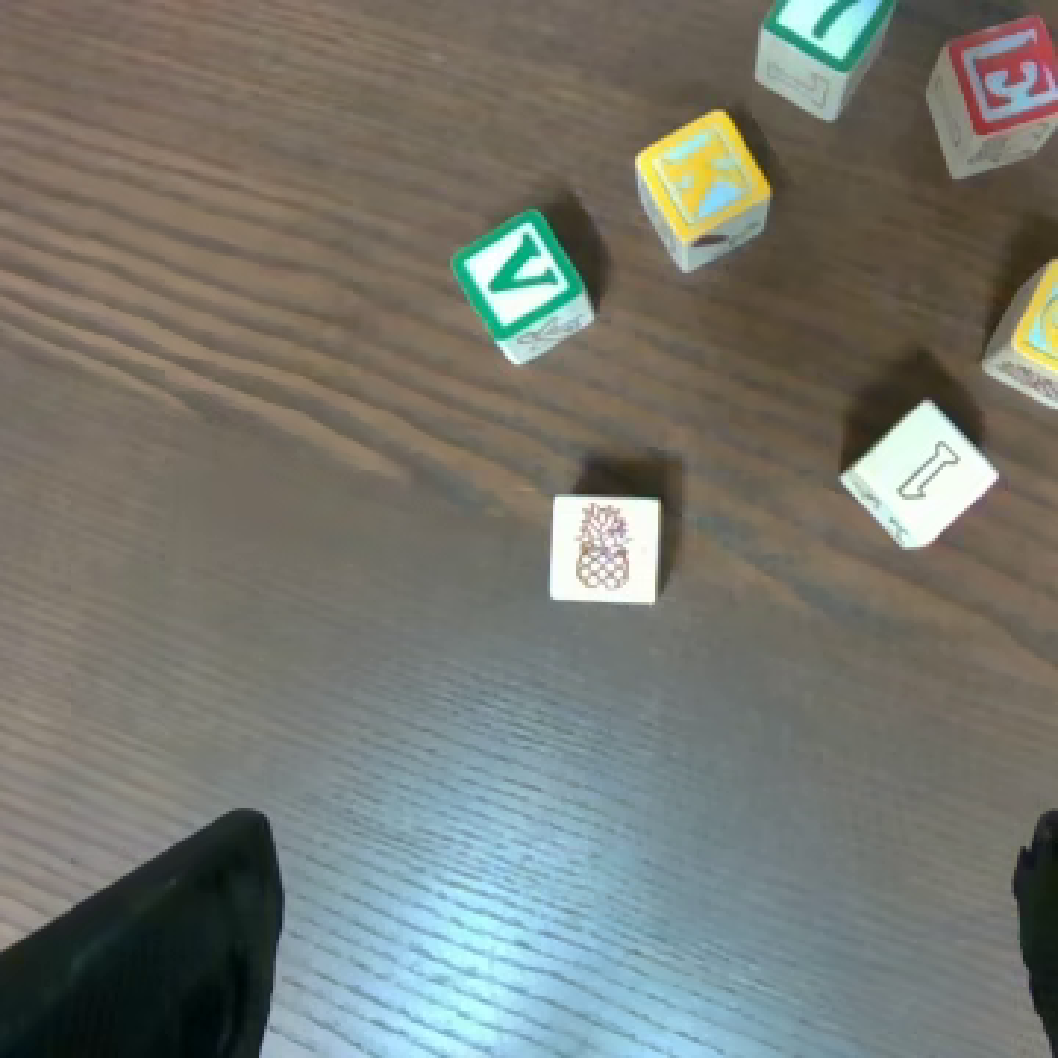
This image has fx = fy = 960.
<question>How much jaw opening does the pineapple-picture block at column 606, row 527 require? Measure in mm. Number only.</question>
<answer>31</answer>
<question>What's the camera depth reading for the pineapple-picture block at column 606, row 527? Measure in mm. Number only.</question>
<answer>270</answer>
